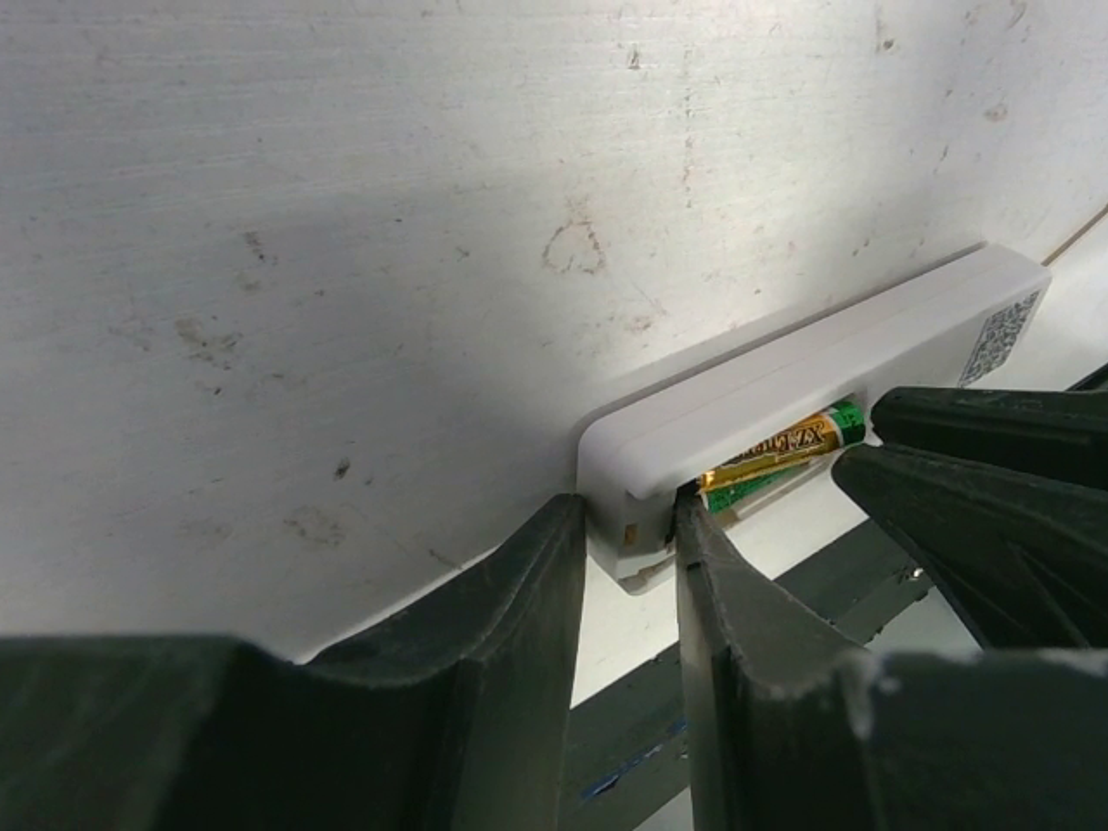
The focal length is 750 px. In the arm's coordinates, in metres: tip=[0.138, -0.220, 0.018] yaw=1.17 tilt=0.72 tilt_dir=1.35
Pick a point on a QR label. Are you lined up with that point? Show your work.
QR label: pixel (1003, 328)
Spot straight below the gripper: (629, 509)
Error right in the picture ≈ 0.123 m
Error up in the picture ≈ -0.008 m (measured in the arm's xy plane; from this camera angle, the point appears above the landing spot)
Picture right, in the arm's axes = (cos(yaw), sin(yaw)) = (cos(1.17), sin(1.17)) = (0.390, 0.921)
Picture up, in the arm's axes = (-sin(yaw), cos(yaw)) = (-0.921, 0.390)
Move = error right × picture right + error up × picture up = 0.123 × (0.390, 0.921) + (-0.008) × (-0.921, 0.390) = (0.055, 0.110) m
Goal = tip + move = (0.138, -0.220) + (0.055, 0.110) = (0.193, -0.110) m
Distance to move = √(0.055² + 0.110²) = 0.123 m
Lined up (within 0.02 m)? 0.123 ≥ 0.02, so no
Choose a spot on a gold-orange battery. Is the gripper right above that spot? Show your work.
Gold-orange battery: pixel (830, 428)
Spot straight below the gripper: (629, 509)
Error right in the picture ≈ 0.045 m
Error up in the picture ≈ 0.004 m
Picture right, in the arm's axes = (cos(yaw), sin(yaw)) = (cos(1.17), sin(1.17)) = (0.390, 0.921)
Picture up, in the arm's axes = (-sin(yaw), cos(yaw)) = (-0.921, 0.390)
Move = error right × picture right + error up × picture up = 0.045 × (0.390, 0.921) + 0.004 × (-0.921, 0.390) = (0.014, 0.043) m
Goal = tip + move = (0.138, -0.220) + (0.014, 0.043) = (0.152, -0.177) m
Distance to move = √(0.014² + 0.043²) = 0.045 m
Lined up (within 0.02 m)? 0.045 ≥ 0.02, so no
